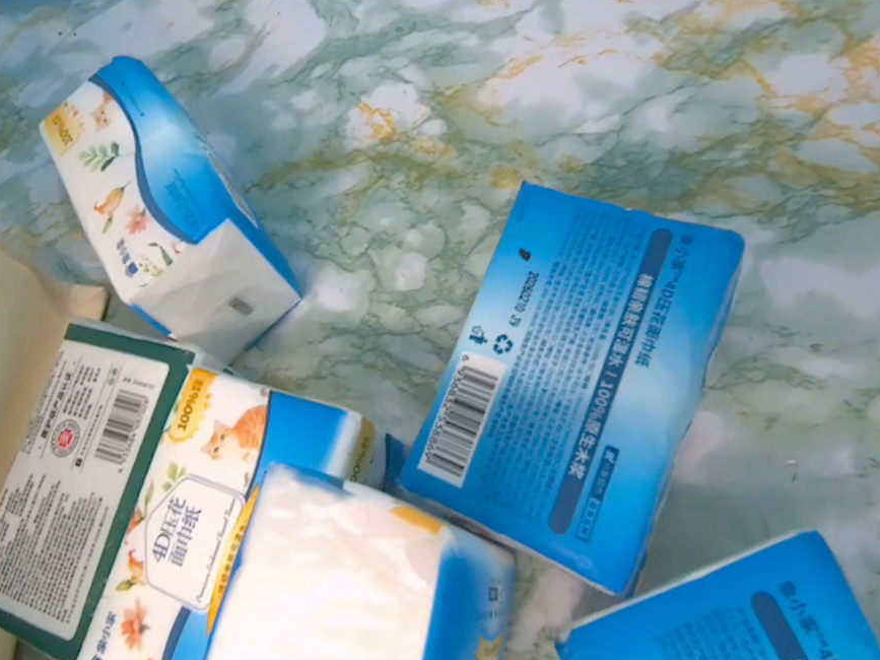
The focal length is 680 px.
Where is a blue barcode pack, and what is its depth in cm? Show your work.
Location: (547, 444)
Edge pixels: (511, 543), (649, 214)
Apparent size = √((649 − 511)² + (543 − 214)²) = 357 px
True size ≈ 12.6 cm
Depth = focal length × true size ÷ apparent size = 680 × 12.6 ÷ 357 = 24.0 cm
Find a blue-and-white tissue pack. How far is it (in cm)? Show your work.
Location: (202, 275)
Edge pixels: (99, 256), (225, 174)
Apparent size = √((225 − 99)² + (256 − 174)²) = 150 px
True size ≈ 6.9 cm
Depth = focal length × true size ÷ apparent size = 680 × 6.9 ÷ 150 = 31.3 cm
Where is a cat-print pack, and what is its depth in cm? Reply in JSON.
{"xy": [235, 427], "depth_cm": 28.8}
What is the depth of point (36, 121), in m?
0.499
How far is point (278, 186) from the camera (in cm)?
40.9
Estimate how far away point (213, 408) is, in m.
0.295
